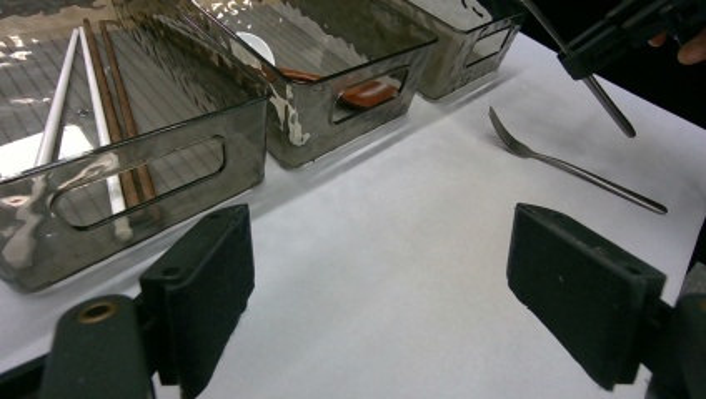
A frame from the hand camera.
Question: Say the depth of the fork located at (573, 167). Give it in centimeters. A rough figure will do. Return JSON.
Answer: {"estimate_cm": 35}

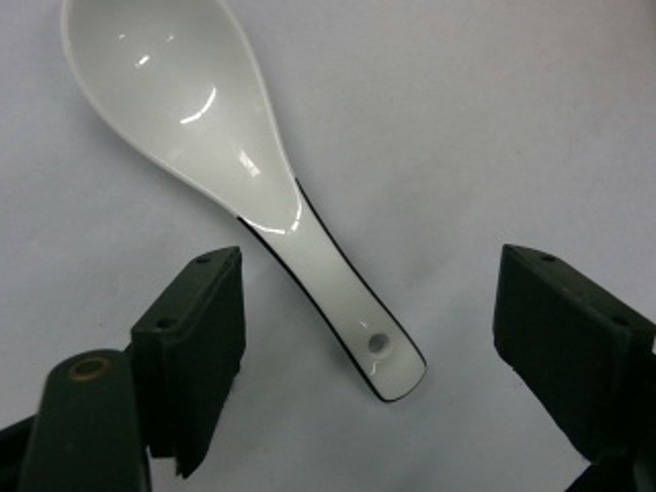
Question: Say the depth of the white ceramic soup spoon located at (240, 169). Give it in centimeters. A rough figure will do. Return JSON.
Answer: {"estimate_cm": 12}

